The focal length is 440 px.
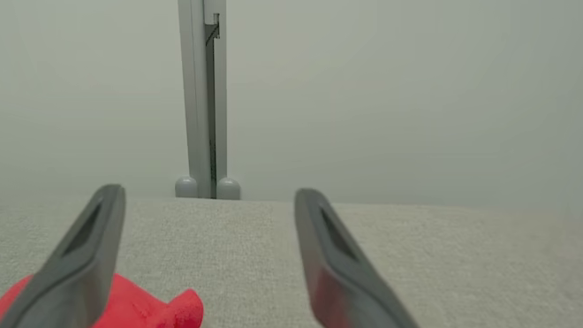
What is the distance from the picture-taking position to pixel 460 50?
2.059 ft

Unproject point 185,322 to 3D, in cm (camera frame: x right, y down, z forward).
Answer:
(-5.6, 8.4, 22.0)

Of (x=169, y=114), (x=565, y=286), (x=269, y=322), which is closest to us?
(x=269, y=322)

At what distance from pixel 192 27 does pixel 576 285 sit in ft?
1.694

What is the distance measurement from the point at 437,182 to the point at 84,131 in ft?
1.852

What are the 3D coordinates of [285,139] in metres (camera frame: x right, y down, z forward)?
(-0.011, -0.039, 0.674)

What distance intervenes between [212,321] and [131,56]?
0.475 meters

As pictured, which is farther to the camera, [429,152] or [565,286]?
[429,152]

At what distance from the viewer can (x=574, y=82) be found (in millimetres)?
651

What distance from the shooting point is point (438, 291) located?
12.03 inches

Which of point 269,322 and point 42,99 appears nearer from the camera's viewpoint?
point 269,322

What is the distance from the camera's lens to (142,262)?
0.991 feet

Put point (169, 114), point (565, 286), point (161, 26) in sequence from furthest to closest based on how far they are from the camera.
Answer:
point (169, 114)
point (161, 26)
point (565, 286)

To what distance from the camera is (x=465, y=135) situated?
680mm

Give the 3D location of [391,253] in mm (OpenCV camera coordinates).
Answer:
(75, 68, 343)

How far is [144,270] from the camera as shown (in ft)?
0.958

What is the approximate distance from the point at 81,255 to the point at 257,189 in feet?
2.082

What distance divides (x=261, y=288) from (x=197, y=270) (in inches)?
1.89

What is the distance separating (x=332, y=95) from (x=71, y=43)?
0.393 metres

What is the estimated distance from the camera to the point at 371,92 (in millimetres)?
648

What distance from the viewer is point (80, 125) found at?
2.127ft

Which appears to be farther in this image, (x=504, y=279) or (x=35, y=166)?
(x=35, y=166)

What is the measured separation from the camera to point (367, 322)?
7.5 cm
